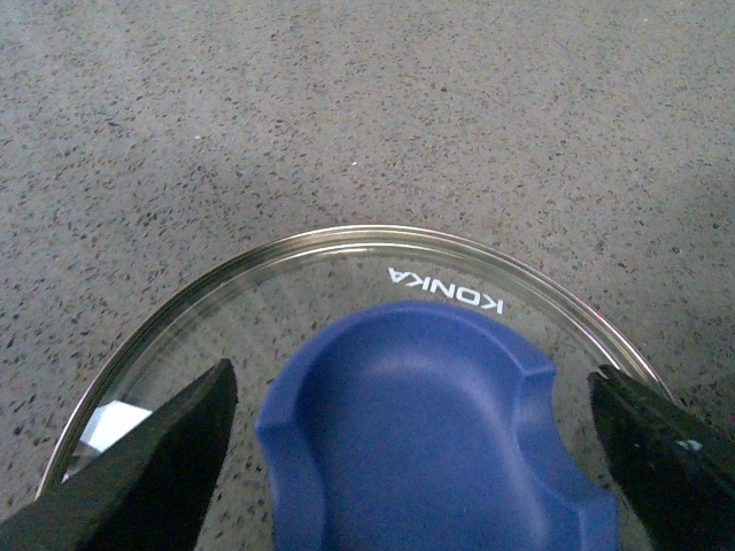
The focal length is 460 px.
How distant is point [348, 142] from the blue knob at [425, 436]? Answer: 14.4 centimetres.
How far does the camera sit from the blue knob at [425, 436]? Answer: 8.1 centimetres.
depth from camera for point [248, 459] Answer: 11.8 centimetres.
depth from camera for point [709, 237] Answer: 17.7 centimetres.
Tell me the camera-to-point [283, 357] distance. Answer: 13.5 centimetres.
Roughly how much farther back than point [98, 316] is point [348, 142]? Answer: 5.4 centimetres.
